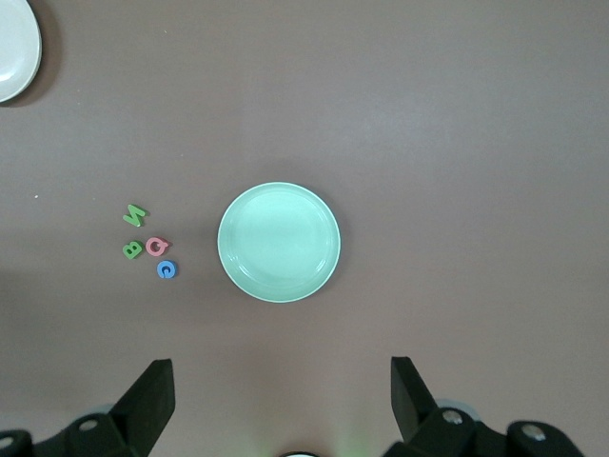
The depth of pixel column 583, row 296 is 24.2 inches.
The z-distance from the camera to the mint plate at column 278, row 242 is 24.3 inches.
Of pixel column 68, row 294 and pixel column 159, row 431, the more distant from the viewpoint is pixel column 68, row 294.
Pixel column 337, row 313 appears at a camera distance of 25.1 inches.
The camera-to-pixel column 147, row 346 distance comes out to 26.1 inches.
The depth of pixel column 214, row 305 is 25.4 inches.
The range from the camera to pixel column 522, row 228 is 23.7 inches.
